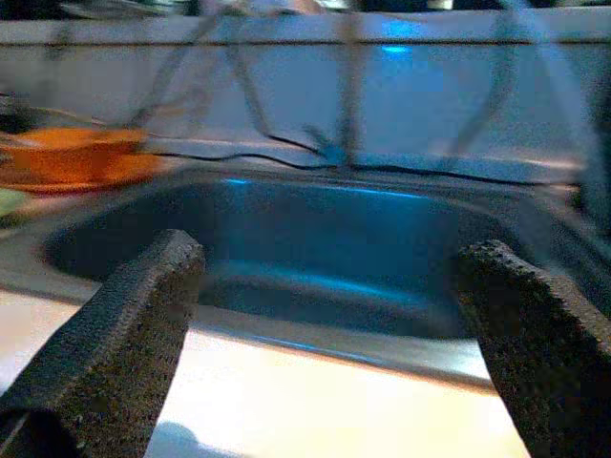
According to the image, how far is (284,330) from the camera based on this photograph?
213 mm

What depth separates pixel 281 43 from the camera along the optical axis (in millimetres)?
574

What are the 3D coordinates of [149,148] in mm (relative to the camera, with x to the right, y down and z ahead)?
(-285, -141, 713)

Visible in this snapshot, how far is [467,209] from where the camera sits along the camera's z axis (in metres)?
0.478

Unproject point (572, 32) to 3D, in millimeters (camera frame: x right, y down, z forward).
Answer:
(330, -233, 463)

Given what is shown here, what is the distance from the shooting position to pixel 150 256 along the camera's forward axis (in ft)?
0.267

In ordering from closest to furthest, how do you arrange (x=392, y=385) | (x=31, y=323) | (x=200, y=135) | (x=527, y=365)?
(x=527, y=365) < (x=392, y=385) < (x=31, y=323) < (x=200, y=135)

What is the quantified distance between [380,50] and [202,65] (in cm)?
28.5

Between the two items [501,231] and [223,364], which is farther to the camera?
[501,231]

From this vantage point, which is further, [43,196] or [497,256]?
[43,196]

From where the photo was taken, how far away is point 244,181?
576 mm

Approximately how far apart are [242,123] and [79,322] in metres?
0.615

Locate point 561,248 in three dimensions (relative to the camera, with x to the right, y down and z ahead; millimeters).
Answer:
(237, 23, 346)

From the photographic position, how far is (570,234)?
378mm

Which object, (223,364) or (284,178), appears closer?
(223,364)

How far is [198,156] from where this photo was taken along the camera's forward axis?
0.687 m

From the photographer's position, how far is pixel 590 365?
61 mm

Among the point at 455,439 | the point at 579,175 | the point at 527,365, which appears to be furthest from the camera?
the point at 579,175

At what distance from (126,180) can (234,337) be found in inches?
15.54

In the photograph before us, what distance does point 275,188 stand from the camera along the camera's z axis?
569mm

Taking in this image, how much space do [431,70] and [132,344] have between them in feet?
1.854

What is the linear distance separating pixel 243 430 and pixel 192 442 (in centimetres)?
2.0

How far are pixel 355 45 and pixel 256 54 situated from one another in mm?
163
